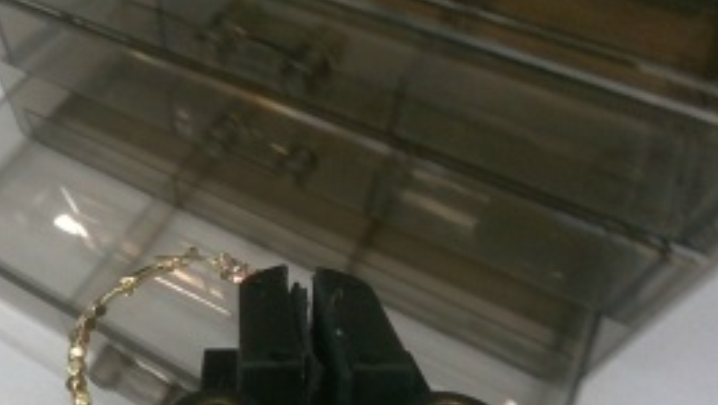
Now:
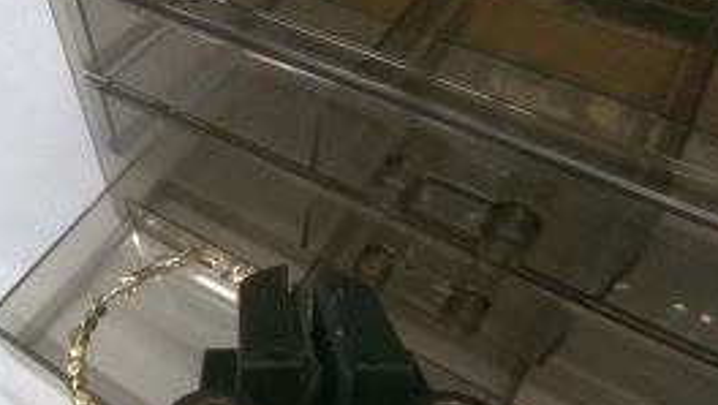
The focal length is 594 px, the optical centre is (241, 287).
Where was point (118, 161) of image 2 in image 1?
[15, 73]
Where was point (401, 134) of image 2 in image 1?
[229, 0]
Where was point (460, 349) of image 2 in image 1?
[323, 229]
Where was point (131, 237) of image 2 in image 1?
[34, 150]
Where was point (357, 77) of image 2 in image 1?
out of view
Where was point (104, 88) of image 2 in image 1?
out of view
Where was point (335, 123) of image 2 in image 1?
out of view
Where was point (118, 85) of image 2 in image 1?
out of view
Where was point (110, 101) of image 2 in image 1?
out of view
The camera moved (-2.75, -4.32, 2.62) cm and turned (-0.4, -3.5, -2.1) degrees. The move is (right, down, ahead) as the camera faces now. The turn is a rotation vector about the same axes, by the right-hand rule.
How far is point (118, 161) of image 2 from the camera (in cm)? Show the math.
Match in image 1: (15, 73)
Lens distortion: small
Corrected for the turn = (15, 73) rotated by (0.4, 3.5, 2.1) degrees = (63, 65)
Disparity in y = 65 - 161 = -96 px
Pixels from centre = 65 - 287 = -222 px
Depth = (focal length * move down - pixels from centre * move ahead) / disparity = (594 * (-4.32) - (-222) * 2.62) / (-96) = (-2566.08 - (-581.64)) / (-96) = -1984.44 / (-96) = 20.7 cm
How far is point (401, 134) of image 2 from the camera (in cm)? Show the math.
Match in image 1: (229, 0)
Lens distortion: small
Corrected for the turn = (229, 0) rotated by (0.4, 3.5, 2.1) degrees = (276, -5)
Disparity in y = -5 - 134 = -139 px
Pixels from centre = -5 - 287 = -292 px
Depth = (focal length * move down - pixels from centre * move ahead) / disparity = (594 * (-4.32) - (-292) * 2.62) / (-139) = (-2566.08 - (-765.04)) / (-139) = -1801.04 / (-139) = 13.0 cm
